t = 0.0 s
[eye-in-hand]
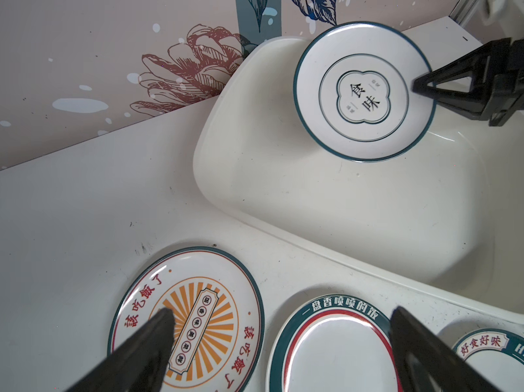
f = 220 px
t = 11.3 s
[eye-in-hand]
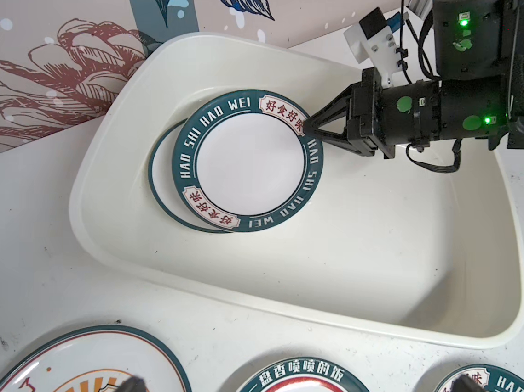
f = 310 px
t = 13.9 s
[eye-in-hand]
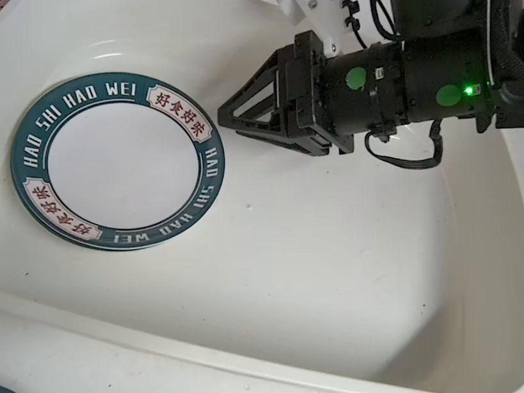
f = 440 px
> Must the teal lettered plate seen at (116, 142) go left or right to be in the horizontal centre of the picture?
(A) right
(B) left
(A)
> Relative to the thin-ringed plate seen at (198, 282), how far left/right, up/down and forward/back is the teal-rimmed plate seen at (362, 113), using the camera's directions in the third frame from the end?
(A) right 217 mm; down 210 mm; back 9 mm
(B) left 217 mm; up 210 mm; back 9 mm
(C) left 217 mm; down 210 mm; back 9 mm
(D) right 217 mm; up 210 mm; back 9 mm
(D)
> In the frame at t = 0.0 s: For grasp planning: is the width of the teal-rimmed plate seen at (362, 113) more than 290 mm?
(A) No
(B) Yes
(A)
